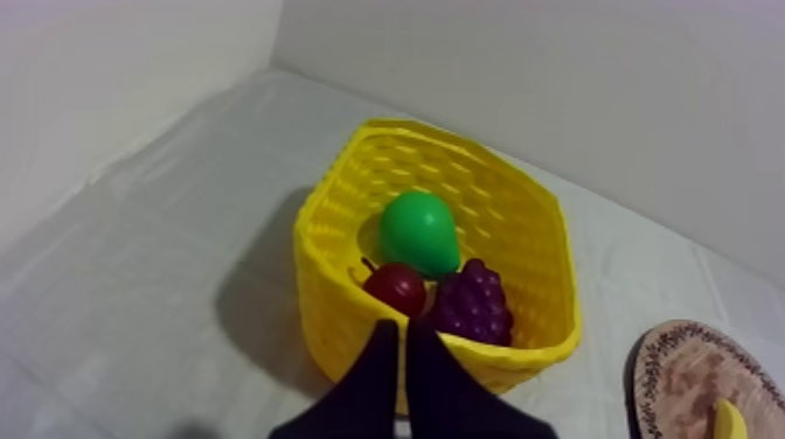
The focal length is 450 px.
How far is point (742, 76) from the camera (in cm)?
46.4
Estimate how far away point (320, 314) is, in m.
0.250
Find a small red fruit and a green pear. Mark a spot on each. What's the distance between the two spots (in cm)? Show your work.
Small red fruit: at (398, 287), depth ≈ 32.4 cm
Green pear: at (419, 231), depth ≈ 37.3 cm
Offset in the image plane ≈ 4.3 cm
Depth offset = 37.3 - 32.4 = 4.9 cm
Total distance = sqrt(offset in the image plane^2 + depth offset^2) = sqrt(4.3^2 + 4.9^2) = 6.5 cm
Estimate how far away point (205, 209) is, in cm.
40.5
